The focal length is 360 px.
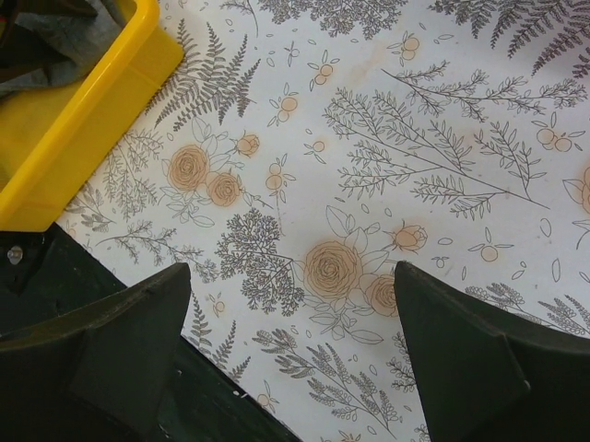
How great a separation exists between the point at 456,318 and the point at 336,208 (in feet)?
0.535

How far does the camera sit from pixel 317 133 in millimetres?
263

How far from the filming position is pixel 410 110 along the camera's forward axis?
242mm

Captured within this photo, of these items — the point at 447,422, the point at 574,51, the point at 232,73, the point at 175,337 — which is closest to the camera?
the point at 447,422

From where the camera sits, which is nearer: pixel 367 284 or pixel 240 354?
pixel 367 284

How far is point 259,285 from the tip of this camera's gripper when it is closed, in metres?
0.120

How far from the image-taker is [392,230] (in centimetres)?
23.6

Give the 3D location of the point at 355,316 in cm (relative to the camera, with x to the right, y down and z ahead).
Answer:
(3.9, 6.0, 23.8)

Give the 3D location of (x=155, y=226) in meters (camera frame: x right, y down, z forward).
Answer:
(-0.118, 0.002, 0.303)

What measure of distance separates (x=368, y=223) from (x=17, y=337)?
0.200 meters

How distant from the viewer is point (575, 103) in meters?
0.209

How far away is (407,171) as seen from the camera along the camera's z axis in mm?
238

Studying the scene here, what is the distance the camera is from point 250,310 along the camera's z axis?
0.867ft

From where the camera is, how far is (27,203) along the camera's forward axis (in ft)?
0.981

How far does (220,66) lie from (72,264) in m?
0.226

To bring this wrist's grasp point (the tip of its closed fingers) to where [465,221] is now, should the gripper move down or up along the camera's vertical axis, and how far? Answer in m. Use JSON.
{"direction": "up", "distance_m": 0.021}

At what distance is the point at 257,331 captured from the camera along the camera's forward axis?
26.0cm

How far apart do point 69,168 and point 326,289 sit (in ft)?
0.792

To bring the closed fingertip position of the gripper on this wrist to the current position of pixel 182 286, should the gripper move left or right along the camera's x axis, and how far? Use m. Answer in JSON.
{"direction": "left", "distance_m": 0.042}

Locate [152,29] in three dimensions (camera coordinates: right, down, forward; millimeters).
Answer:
(-104, -143, 262)

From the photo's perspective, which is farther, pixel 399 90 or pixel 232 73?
pixel 232 73

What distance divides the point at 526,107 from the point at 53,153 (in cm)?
33.4

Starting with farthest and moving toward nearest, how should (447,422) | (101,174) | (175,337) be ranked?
(101,174) → (175,337) → (447,422)

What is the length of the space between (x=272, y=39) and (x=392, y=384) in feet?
0.877

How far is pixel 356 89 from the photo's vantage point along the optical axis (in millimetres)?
257

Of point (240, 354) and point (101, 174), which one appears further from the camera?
point (101, 174)

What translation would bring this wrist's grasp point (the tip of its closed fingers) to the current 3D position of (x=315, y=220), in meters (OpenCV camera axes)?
(0.016, -0.022, 0.106)
